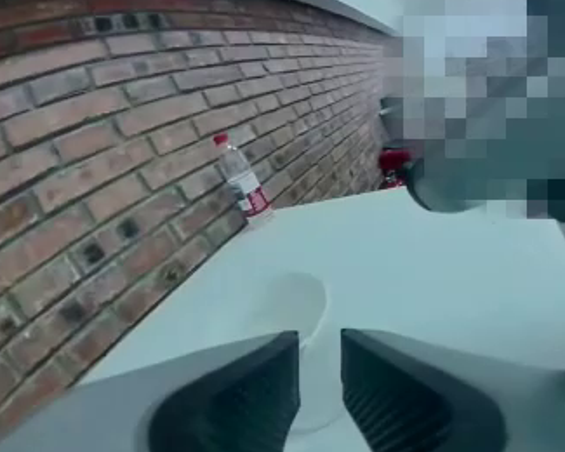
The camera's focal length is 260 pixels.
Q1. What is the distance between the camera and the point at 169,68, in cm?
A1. 53.3 centimetres

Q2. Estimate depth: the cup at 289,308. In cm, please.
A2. 21.2 centimetres

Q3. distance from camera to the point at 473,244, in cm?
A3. 26.2 centimetres

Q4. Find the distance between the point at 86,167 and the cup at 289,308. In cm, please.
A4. 43.5 centimetres

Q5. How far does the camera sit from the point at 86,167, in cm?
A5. 40.5 centimetres

